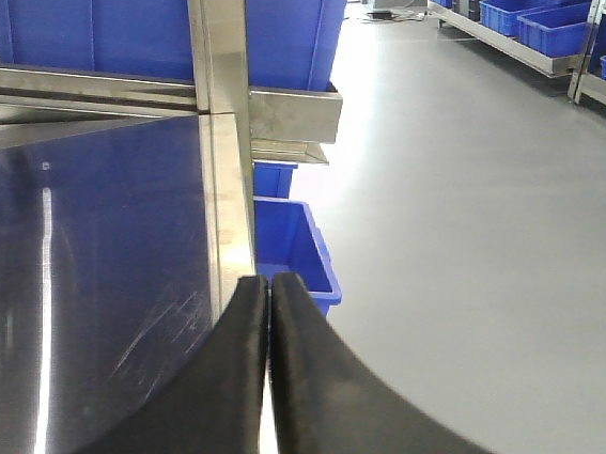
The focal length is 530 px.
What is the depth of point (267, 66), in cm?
72.7
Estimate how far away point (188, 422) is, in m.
0.065
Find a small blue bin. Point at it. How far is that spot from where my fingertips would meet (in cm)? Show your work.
Where the fingertips would meet: pixel (267, 314), depth ≈ 12.0 cm
Small blue bin: pixel (555, 32), depth ≈ 281.7 cm
Forward = object depth - fingertip depth = 281.7 - 12.0 = 269.7 cm
Right of the fingertips ≈ 151.3 cm
Down from the fingertips ≈ -81.8 cm
Total distance = √(forward² + right² + down²) = √(269.7² + 151.3² + (-81.8)²) = 319.9 cm
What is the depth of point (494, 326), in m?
1.387
